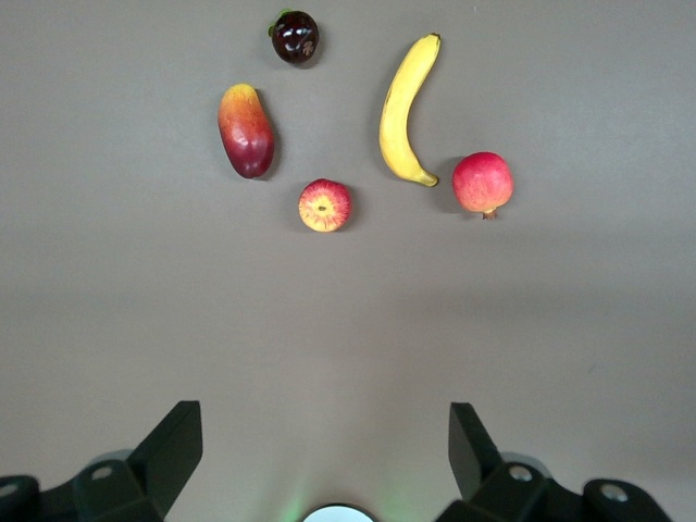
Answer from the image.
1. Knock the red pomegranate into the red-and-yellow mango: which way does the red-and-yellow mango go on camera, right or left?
left
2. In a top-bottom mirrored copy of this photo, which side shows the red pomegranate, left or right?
right
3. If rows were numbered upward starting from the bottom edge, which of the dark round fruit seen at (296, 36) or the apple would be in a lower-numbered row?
the apple
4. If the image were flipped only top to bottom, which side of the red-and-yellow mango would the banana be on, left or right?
right
